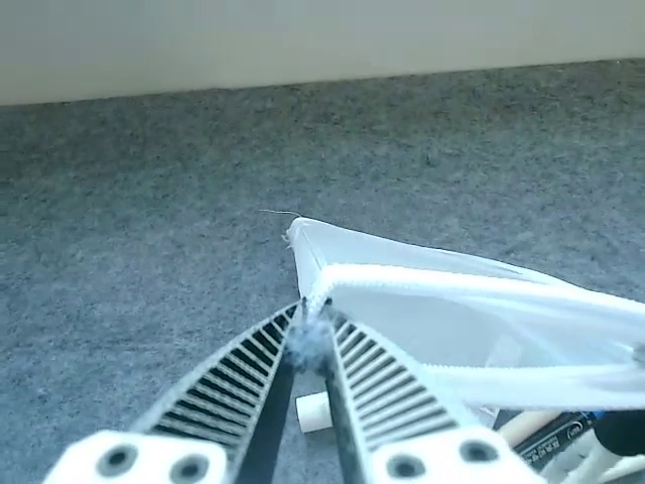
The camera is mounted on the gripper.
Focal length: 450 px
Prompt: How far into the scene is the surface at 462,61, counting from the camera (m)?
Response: 0.466 m

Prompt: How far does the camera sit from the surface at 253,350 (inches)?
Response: 4.3 in

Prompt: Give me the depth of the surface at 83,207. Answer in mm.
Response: 383 mm

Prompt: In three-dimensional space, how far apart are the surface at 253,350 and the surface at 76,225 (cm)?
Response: 32.1 cm

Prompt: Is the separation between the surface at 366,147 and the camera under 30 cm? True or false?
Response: false

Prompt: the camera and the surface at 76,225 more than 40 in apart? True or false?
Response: false

